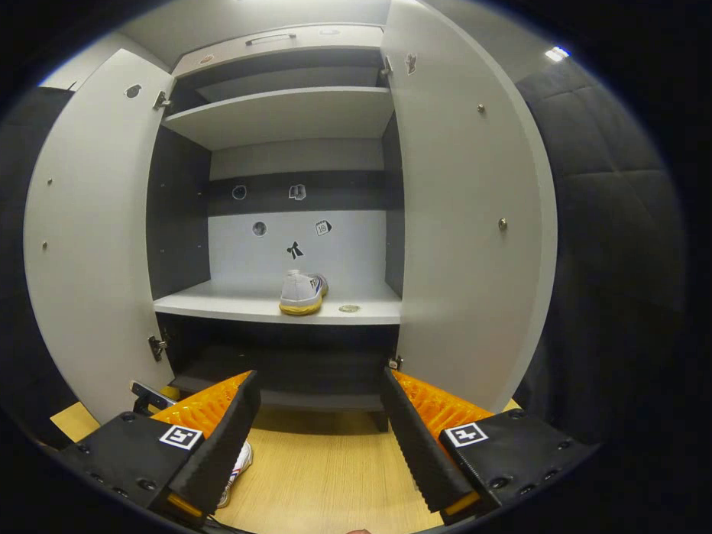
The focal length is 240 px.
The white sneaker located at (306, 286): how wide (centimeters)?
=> 6.3cm
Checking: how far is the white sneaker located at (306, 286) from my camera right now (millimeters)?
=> 371mm
